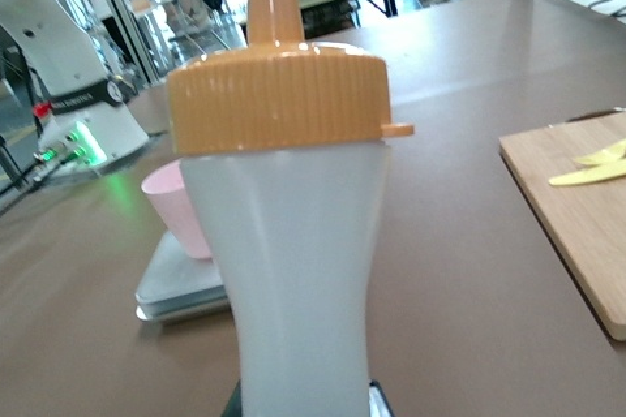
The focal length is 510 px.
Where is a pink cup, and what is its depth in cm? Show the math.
Location: (164, 189)
Edges: (158, 168), (188, 254)
Span in the image = √((188 − 158)² + (254 − 168)²) = 91 px
Actual span ≈ 8.9 cm
Distance = focal length × actual span ÷ span in the image = 510 × 8.9 ÷ 91 = 49.9 cm
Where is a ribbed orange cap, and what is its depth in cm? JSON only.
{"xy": [283, 91], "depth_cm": 9.5}
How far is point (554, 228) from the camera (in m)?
0.431
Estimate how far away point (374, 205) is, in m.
0.110
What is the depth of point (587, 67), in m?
0.781
